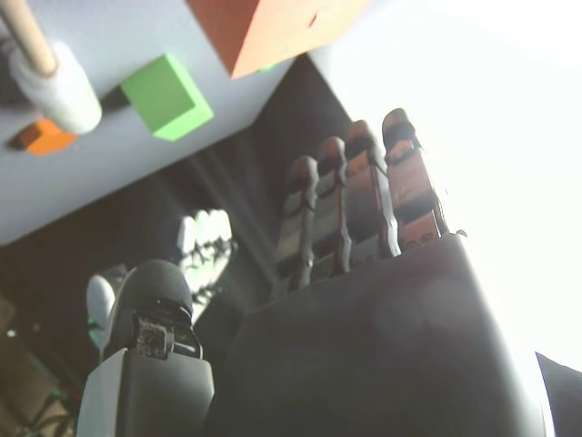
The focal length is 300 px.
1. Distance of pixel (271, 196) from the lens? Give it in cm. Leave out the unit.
89.4
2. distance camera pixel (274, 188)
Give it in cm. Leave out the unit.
89.7
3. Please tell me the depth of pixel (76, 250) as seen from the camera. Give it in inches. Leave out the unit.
29.4
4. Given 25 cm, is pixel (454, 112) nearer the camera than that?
no
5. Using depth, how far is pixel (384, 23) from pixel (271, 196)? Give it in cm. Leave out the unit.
51.4
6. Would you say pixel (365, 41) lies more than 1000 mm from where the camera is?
no
